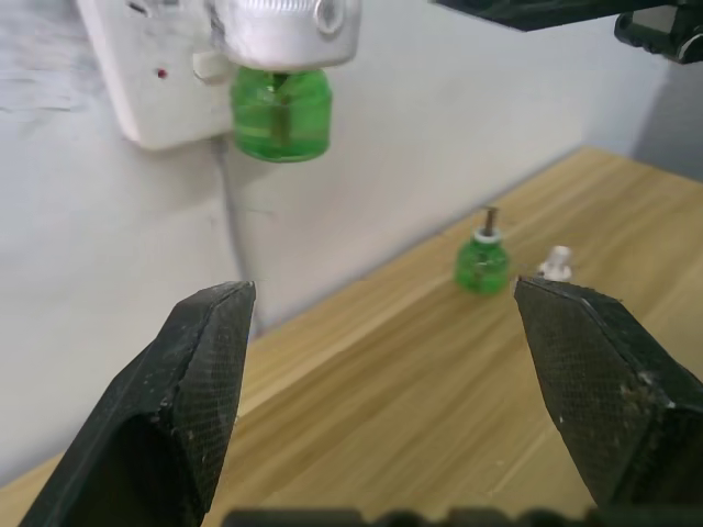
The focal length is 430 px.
**Along the viewing direction, how far away is the green liquid bottle at pixel (x=279, y=112)? Tell me briefly.**
The depth is 163 mm.

**Of the two, the spot at pixel (x=256, y=268) and the small white cap at pixel (x=556, y=261), which is closest to the camera? Tell me briefly.**
The spot at pixel (x=256, y=268), it seems.

**Estimate depth: the spot at pixel (x=655, y=268). Tell me briefly.**
Estimated at 385 mm.

